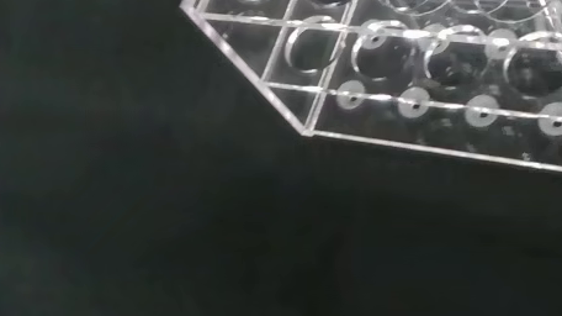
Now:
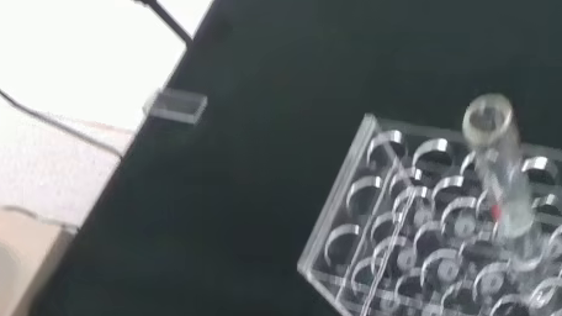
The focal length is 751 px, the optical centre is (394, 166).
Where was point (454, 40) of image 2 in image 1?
out of view
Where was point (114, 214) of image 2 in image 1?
out of view
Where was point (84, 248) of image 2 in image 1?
out of view
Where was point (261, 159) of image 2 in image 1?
out of view
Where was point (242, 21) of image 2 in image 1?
out of view
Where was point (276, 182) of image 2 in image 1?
out of view
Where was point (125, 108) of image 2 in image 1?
hidden
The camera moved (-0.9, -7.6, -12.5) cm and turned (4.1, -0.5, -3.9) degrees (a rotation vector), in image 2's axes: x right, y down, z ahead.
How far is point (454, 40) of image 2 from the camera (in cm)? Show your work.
Match in image 1: out of view, so can't triangulate
Depth by eye ≈ 46.4 cm
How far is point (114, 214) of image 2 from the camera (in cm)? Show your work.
Match in image 1: out of view, so can't triangulate
Depth by eye ≈ 48.0 cm
